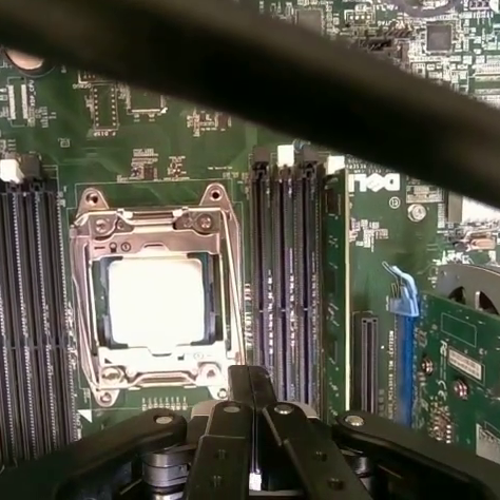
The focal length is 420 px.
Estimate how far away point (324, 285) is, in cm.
18.8
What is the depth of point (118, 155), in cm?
18.7
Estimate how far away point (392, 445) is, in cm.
9.6
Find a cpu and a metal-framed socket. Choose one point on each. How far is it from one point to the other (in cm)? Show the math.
Cpu: at (157, 300), depth ≈ 18.6 cm
Metal-framed socket: at (94, 311), depth ≈ 18.8 cm
Gap in the image plane ≈ 2.9 cm
Depth gap = 18.8 - 18.6 = 0.2 cm
Distance = √(gap in the image plane² + depth gap²) = √(2.9² + 0.2²) = 2.9 cm
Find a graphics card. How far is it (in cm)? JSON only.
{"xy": [479, 363], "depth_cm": 14.1}
